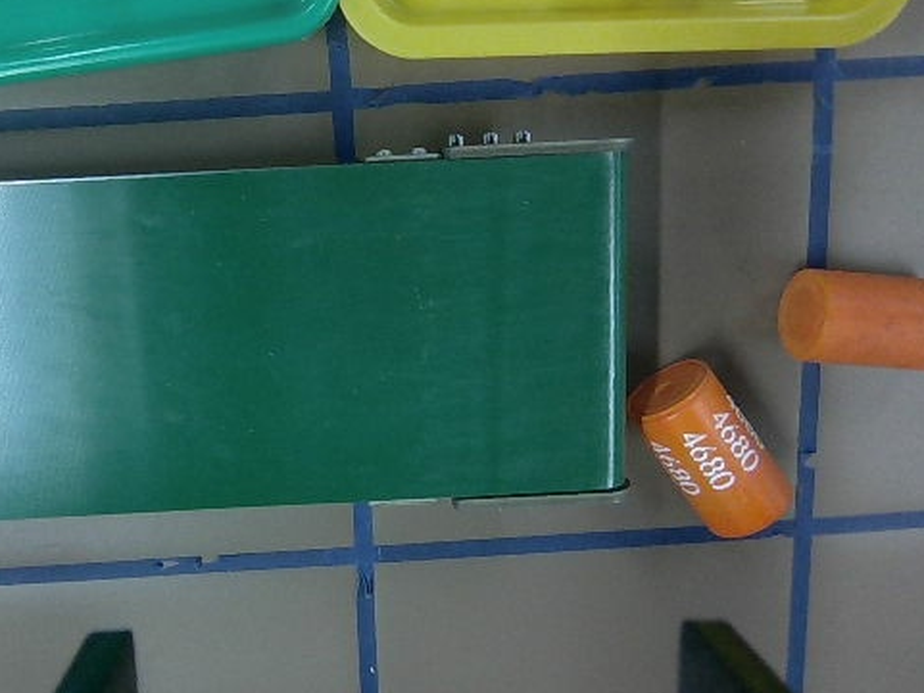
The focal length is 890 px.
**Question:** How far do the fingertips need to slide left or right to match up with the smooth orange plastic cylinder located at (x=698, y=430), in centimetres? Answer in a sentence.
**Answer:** Seen from the wrist camera, the smooth orange plastic cylinder located at (x=698, y=430) is offset from the fingertips by 15.9cm right.

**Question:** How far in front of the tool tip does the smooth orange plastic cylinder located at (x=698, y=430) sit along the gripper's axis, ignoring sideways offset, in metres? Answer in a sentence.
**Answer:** The along-axis distance from the fingertips to the smooth orange plastic cylinder located at (x=698, y=430) works out to 0.263m.

